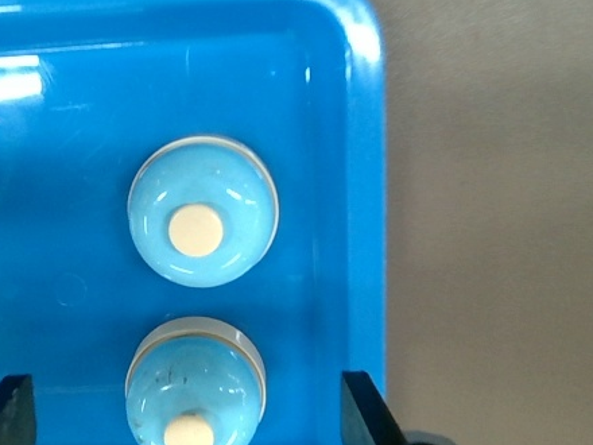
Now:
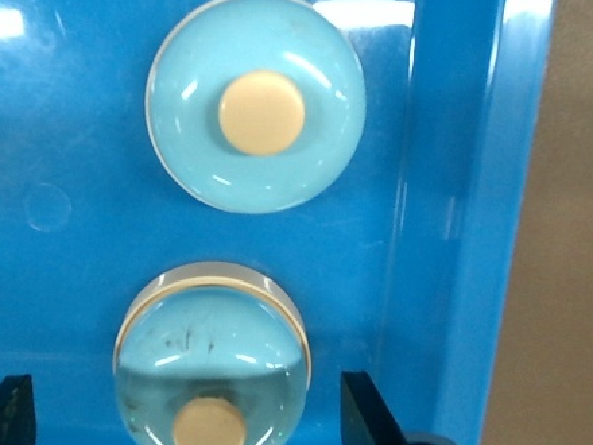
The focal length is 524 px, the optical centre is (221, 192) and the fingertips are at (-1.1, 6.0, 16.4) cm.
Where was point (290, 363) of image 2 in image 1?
[246, 387]
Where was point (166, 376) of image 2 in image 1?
[158, 402]
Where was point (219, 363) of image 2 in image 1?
[192, 391]
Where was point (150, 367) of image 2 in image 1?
[147, 396]
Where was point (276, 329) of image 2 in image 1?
[235, 363]
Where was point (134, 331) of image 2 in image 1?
[136, 371]
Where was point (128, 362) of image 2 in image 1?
[133, 393]
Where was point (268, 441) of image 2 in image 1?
[234, 442]
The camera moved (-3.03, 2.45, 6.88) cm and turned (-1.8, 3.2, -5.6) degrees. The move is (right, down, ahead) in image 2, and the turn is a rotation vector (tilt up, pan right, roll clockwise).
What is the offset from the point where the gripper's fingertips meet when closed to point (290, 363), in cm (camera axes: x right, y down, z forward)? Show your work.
In image 1: (246, 387)
Lens distortion: small
Corrected for the turn = (246, 387) rotated by (1.8, -3.2, 5.6) degrees = (199, 369)
Parallax in x = 199 - 290 = -91 px
Pixels from centre = 199 - 221 = -22 px
Depth = (focal length * move right - pixels from centre * move ahead) / parallax = (524 * (-3.03) - (-22) * 6.88) / (-91) = (-1587.72 - (-151.36)) / (-91) = -1436.36 / (-91) = 15.8 cm
Right of the camera = (x - centre x) * depth / focal length = (290 - 221) * 15.8 / 524 = 2.1 cm
Down from the camera = (y - centre y) * depth / focal length = (363 - 192) * 15.8 / 524 = 5.2 cm
From the fingertips = (right, down, depth) - fingertips = (2.1, 5.2, 15.8) - (-1.1, 6.0, 16.4) = (3.2, -0.8, -0.6) cm
Is that point where the fingertips would close? maybe
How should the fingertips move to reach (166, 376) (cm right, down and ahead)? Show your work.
In image 1: (158, 402)
Lens distortion: small
Corrected for the turn = (158, 402) rotated by (1.8, -3.2, 5.6) degrees = (110, 376)
Parallax in x = 110 - 166 = -56 px
Pixels from centre = 110 - 221 = -111 px
Depth = (focal length * move right - pixels from centre * move ahead) / parallax = (524 * (-3.03) - (-111) * 6.88) / (-56) = (-1587.72 - (-763.68)) / (-56) = -824.04 / (-56) = 14.7 cm
Right of the camera = (x - centre x) * depth / focal length = (166 - 221) * 14.7 / 524 = -1.5 cm
Down from the camera = (y - centre y) * depth / focal length = (376 - 192) * 14.7 / 524 = 5.2 cm
From the fingertips = (right, down, depth) - fingertips = (-1.5, 5.2, 14.7) - (-1.1, 6.0, 16.4) = (-0.4, -0.8, -1.7) cm
Is that point where the fingertips would close? yes
